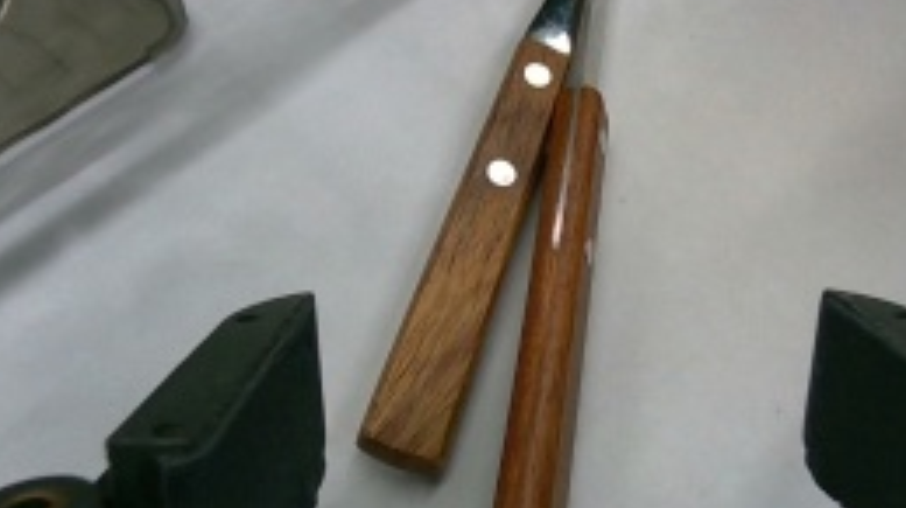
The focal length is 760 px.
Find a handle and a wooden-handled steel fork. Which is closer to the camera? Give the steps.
Handle: pixel (407, 436), depth ≈ 13.4 cm
Wooden-handled steel fork: pixel (547, 120), depth ≈ 16.4 cm
Comparison: 13.4 < 16.4
Closer to the camera: handle
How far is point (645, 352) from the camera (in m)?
0.159
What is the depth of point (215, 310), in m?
0.147
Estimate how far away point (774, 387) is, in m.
0.160
